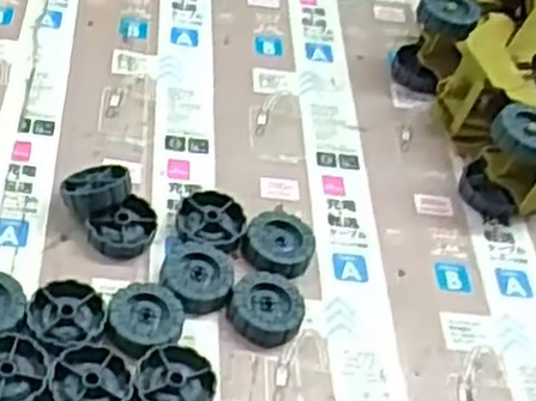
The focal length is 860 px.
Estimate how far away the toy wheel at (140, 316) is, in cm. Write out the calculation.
Edges: (106, 319), (184, 319)
Real size ≈ 4.0 cm
Size in the image = 184 - 106 = 78 px
Depth = focal length × real size / size in the image = 860 × 4.0 / 78 = 44.1 cm
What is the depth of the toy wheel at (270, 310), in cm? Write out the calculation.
Edges: (226, 310), (305, 310)
Real size ≈ 4.1 cm
Size in the image = 305 - 226 = 79 px
Depth = focal length × real size / size in the image = 860 × 4.1 / 79 = 44.6 cm
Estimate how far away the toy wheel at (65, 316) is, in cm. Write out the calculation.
Edges: (26, 316), (105, 316)
Real size ≈ 4.0 cm
Size in the image = 105 - 26 = 79 px
Depth = focal length × real size / size in the image = 860 × 4.0 / 79 = 43.5 cm
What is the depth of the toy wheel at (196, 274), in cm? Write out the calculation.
Edges: (159, 278), (234, 278)
Real size ≈ 4.0 cm
Size in the image = 234 - 159 = 75 px
Depth = focal length × real size / size in the image = 860 × 4.0 / 75 = 45.9 cm
